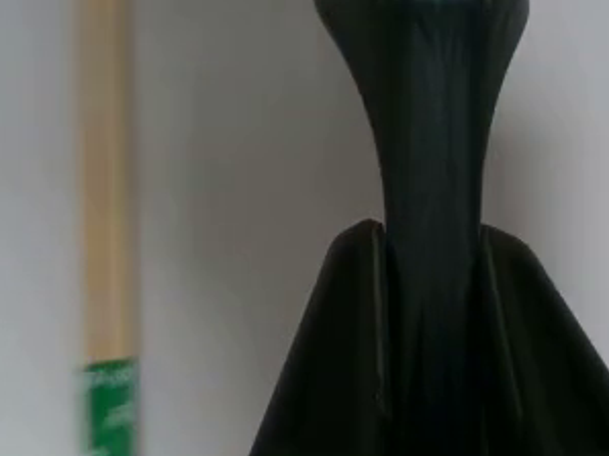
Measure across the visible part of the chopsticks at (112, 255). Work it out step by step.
Actual span ≈ 1.4 cm
Edge pixels: (82, 255), (133, 255)
Span in pixels = 133 - 82 = 51 px
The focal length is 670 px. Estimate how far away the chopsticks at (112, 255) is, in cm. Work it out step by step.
Depth = focal length × actual span / span in pixels = 670 × 1.4 / 51 = 18.4 cm
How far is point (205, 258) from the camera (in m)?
0.180
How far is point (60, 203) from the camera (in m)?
0.180
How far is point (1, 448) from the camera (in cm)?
18.2
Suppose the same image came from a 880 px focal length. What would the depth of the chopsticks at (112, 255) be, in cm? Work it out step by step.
Depth = focal length × actual span / span in pixels = 880 × 1.4 / 51 = 24.2 cm
